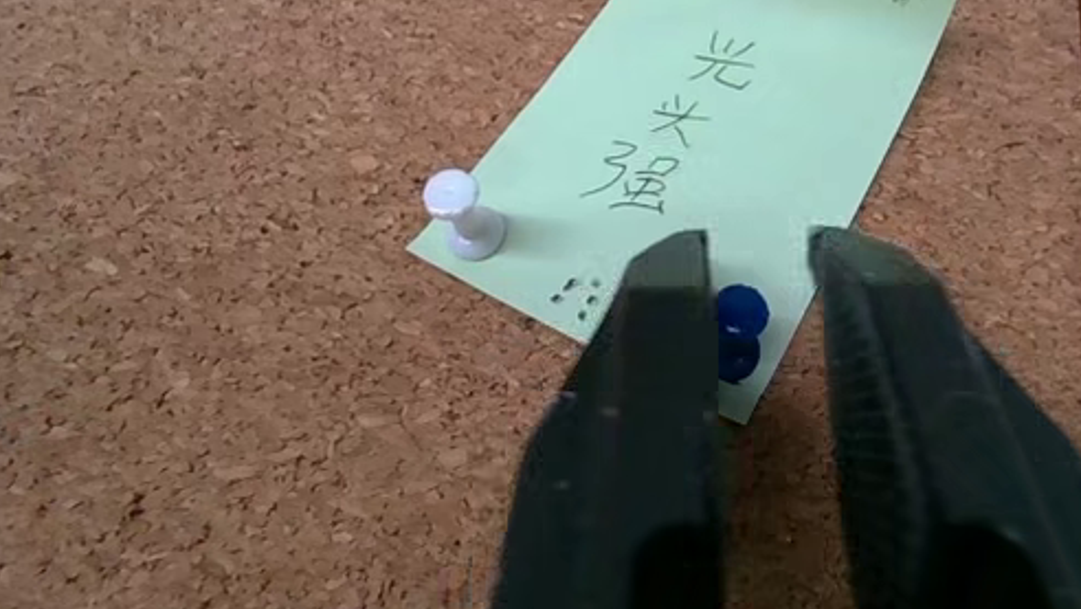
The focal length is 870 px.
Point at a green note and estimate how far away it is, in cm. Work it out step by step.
Location: (728, 126)
Opposite edges: (567, 55), (860, 206)
Size in pixels = sqrt((860 - 567)^2 + (206 - 55)^2) = 330 px
Actual size: about 5.1 cm
Distance from the camera = focal length * actual size / size in pixels = 870 * 5.1 / 330 = 13.4 cm
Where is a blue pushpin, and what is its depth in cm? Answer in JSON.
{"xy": [739, 311], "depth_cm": 9.6}
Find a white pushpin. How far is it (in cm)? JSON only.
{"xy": [458, 209], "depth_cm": 10.4}
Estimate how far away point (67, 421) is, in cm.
10.1
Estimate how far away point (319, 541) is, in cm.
9.3
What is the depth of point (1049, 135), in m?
0.125
